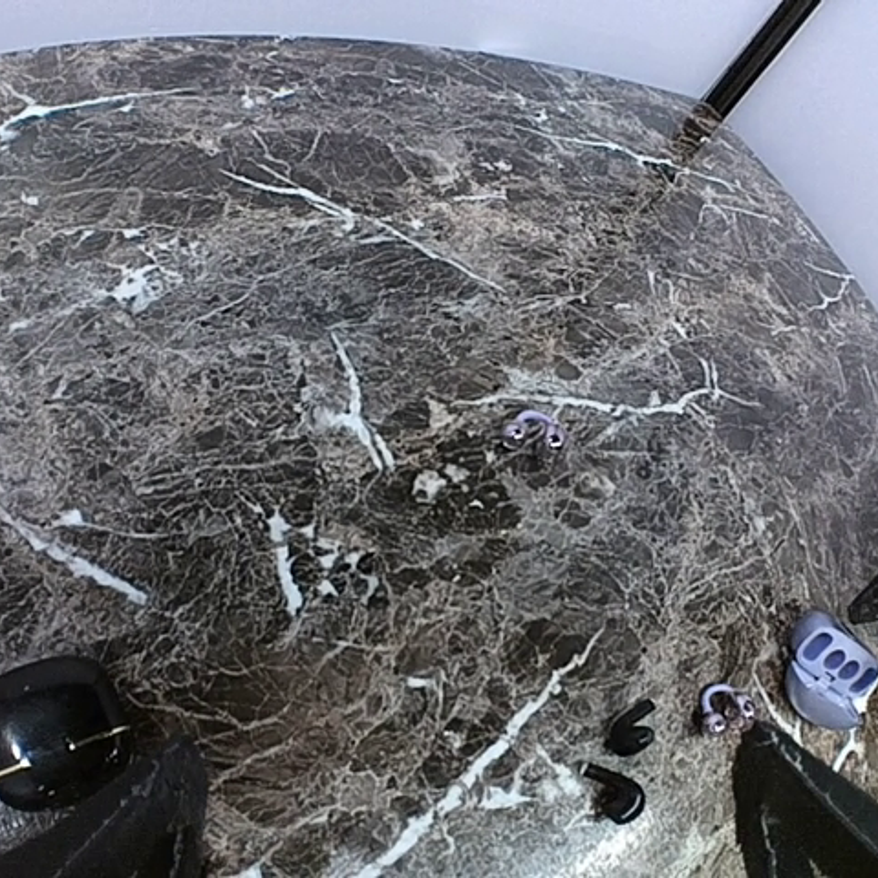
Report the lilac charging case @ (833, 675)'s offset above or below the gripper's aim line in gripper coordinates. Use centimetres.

Down: 13.8 centimetres.

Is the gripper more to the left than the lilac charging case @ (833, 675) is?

Yep.

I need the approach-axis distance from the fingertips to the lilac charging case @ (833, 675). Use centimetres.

14.0 centimetres.

